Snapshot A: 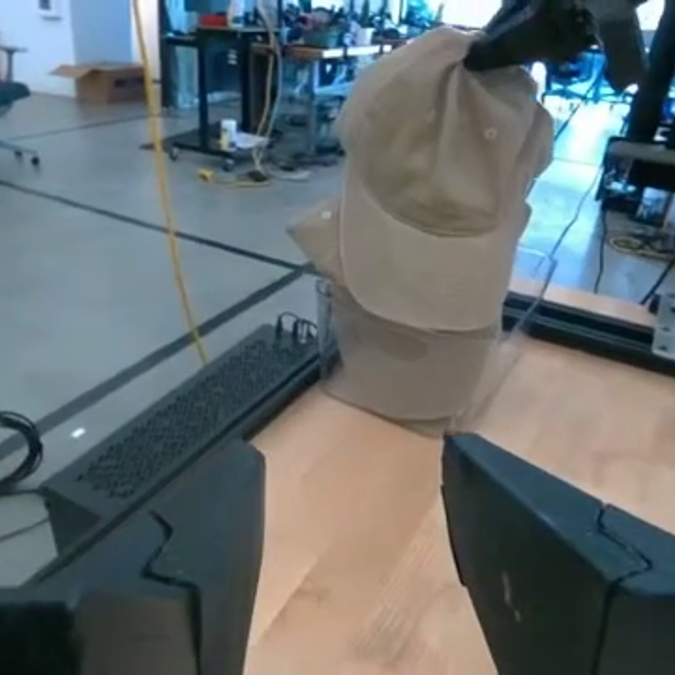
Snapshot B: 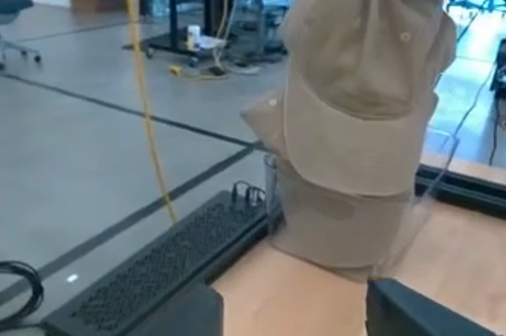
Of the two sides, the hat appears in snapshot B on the right.
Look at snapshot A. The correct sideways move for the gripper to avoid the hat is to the left.
